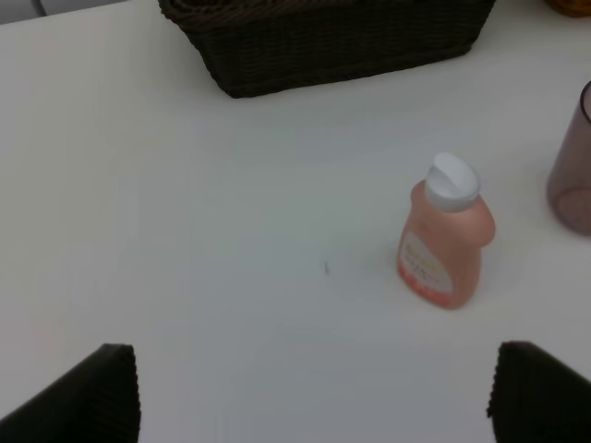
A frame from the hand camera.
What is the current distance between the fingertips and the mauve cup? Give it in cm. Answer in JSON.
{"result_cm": 30.6}

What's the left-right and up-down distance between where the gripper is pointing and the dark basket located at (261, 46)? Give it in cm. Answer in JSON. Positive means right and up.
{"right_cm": -3.2, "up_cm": 3.1}

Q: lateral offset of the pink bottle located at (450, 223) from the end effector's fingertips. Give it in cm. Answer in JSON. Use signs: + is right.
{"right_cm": 7.8}

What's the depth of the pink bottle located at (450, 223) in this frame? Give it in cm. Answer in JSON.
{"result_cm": 30.3}

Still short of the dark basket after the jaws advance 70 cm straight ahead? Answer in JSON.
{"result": false}

